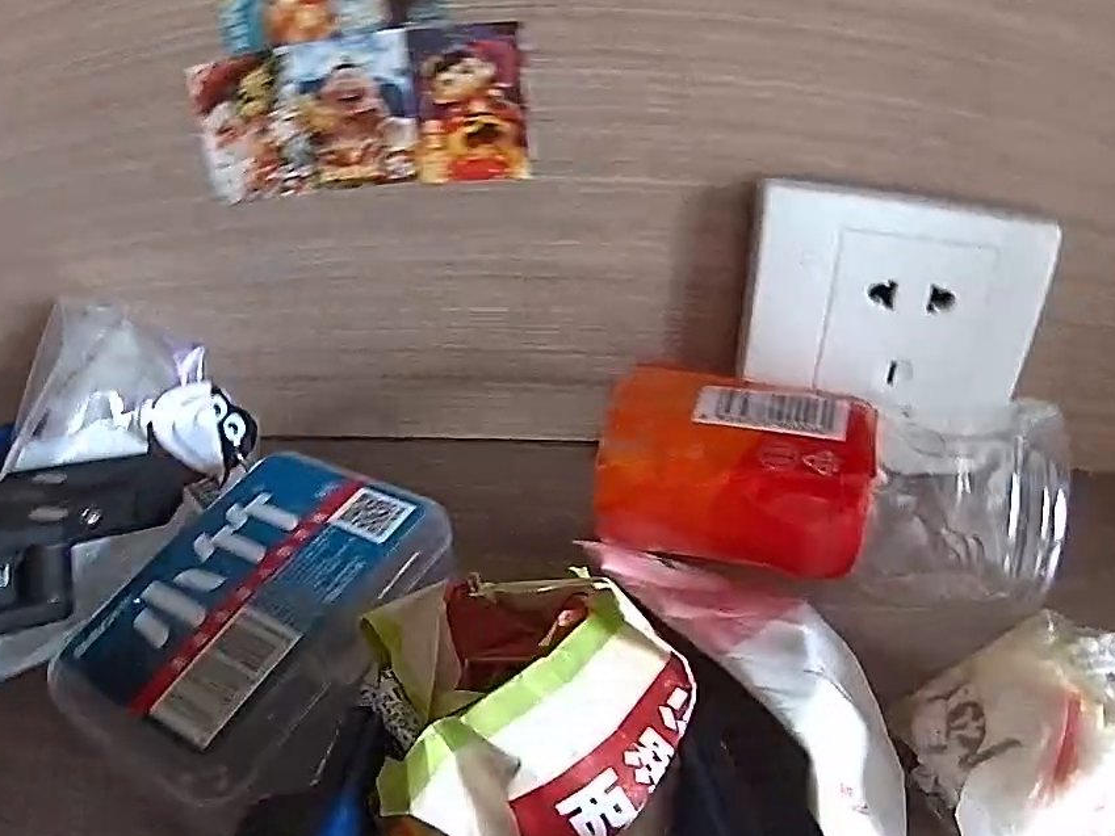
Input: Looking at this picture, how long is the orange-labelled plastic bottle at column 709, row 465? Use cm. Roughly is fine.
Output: 6
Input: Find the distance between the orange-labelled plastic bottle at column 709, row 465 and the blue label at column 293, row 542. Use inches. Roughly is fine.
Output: 3
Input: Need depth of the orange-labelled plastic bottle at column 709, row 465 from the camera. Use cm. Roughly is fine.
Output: 16
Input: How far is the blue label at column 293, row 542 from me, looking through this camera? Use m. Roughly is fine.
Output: 0.17
